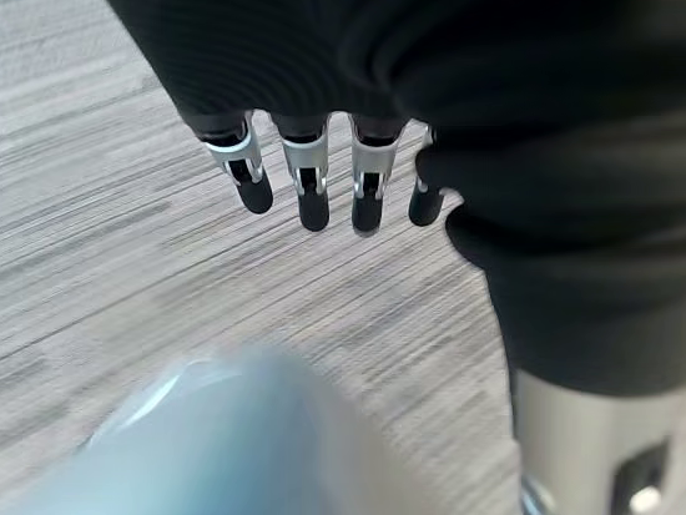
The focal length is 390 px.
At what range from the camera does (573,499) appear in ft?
0.286

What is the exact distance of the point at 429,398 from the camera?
51.8cm

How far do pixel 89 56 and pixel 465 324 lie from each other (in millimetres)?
814

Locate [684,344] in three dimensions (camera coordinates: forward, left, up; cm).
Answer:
(6.0, -5.4, -1.4)

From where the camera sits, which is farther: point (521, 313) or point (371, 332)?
point (371, 332)

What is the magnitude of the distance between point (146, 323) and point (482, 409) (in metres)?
0.487

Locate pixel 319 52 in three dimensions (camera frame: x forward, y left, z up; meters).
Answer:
(0.064, 0.004, 0.032)

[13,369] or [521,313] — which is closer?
[521,313]

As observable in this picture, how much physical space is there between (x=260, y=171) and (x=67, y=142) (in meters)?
0.665

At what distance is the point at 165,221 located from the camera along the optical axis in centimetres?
61.2

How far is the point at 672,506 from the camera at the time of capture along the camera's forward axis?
0.547 metres

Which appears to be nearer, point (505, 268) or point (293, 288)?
point (505, 268)

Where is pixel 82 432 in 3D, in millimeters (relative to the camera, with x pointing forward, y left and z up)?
(503, 339, -228)

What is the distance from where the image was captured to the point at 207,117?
0.323 ft

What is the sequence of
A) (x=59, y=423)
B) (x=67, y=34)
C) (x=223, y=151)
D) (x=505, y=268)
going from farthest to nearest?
1. (x=67, y=34)
2. (x=59, y=423)
3. (x=223, y=151)
4. (x=505, y=268)

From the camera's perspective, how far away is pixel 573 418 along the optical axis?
2.91 inches

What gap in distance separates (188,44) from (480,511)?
59.0cm

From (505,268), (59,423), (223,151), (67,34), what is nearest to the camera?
(505,268)

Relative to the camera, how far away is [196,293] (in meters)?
0.583

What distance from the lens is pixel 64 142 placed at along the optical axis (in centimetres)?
64.9

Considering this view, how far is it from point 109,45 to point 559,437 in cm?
93.4

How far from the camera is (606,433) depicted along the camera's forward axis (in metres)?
0.072
